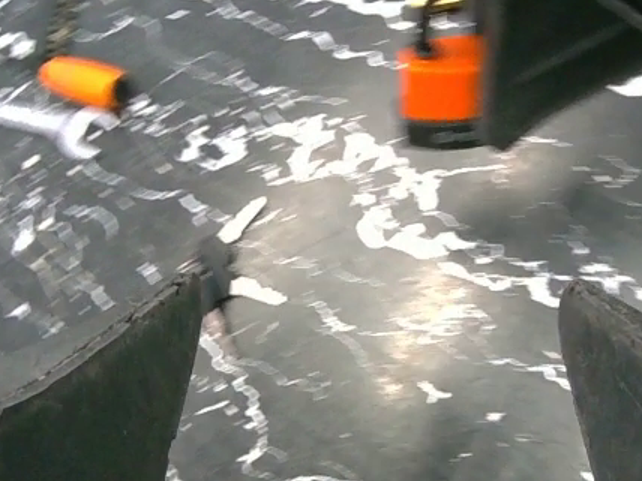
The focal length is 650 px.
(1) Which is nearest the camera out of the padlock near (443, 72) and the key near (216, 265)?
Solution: Between the padlock near (443, 72) and the key near (216, 265), the lens is nearest to the padlock.
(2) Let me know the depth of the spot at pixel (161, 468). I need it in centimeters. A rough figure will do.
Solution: Along the camera's viewing axis, the spot at pixel (161, 468) is 13 centimeters out.
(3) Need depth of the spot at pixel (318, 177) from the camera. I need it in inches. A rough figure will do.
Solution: Measured from the camera, the spot at pixel (318, 177) is 16 inches away.
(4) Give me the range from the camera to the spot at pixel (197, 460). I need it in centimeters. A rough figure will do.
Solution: The camera is separated from the spot at pixel (197, 460) by 38 centimeters.
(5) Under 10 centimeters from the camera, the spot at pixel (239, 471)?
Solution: no
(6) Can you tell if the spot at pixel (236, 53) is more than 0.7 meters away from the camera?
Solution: no
